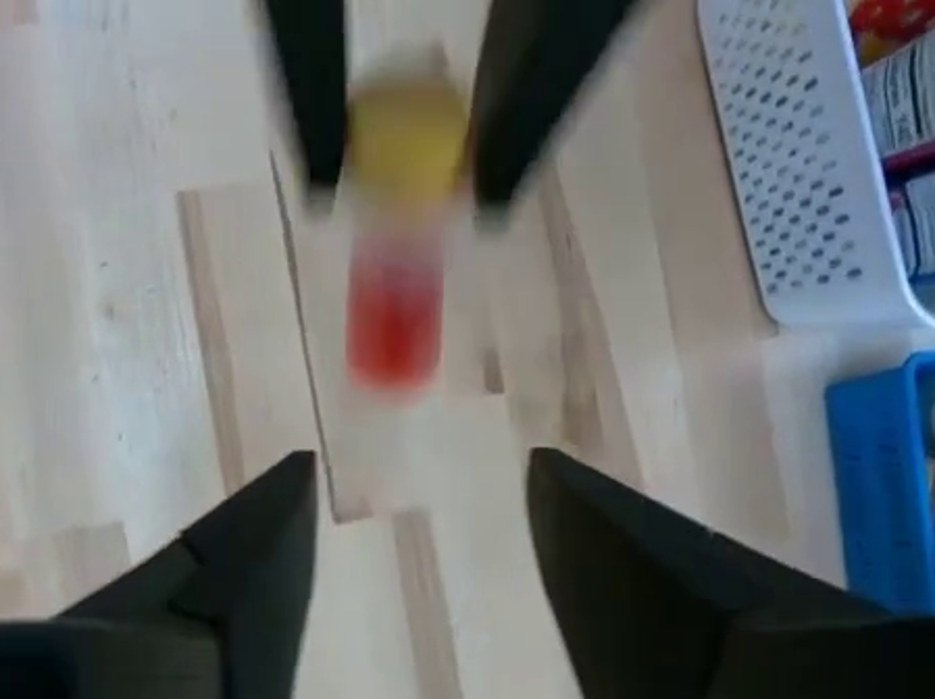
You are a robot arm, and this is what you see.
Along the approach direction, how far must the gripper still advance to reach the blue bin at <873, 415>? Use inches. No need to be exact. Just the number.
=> 7
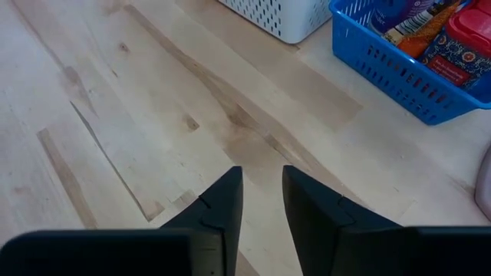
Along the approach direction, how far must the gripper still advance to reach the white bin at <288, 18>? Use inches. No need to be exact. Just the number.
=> 7
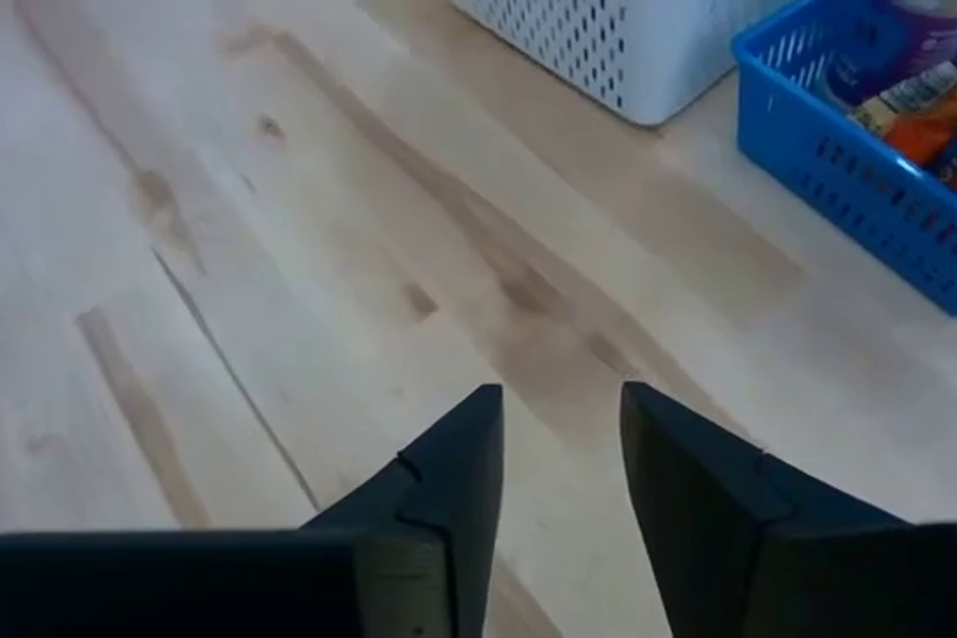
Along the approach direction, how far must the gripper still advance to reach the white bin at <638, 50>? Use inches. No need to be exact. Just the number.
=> 7
